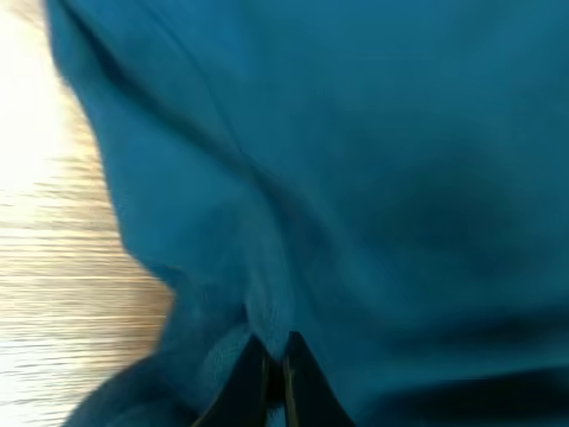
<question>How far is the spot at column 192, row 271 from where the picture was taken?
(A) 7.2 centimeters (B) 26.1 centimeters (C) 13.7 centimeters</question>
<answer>C</answer>
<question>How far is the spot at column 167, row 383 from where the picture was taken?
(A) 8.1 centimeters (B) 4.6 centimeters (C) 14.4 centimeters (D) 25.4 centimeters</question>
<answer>C</answer>
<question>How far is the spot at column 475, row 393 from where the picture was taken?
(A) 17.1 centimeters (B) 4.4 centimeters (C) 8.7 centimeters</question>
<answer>A</answer>
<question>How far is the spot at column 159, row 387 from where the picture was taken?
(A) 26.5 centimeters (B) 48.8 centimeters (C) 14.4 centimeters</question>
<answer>C</answer>
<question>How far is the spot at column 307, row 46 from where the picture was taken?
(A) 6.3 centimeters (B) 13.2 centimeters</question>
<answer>B</answer>
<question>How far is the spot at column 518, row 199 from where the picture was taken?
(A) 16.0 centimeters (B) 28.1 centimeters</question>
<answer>A</answer>
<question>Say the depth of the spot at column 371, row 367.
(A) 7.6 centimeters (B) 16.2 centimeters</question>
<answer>B</answer>
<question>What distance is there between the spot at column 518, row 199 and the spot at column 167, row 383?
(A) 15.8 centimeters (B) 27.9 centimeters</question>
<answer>A</answer>
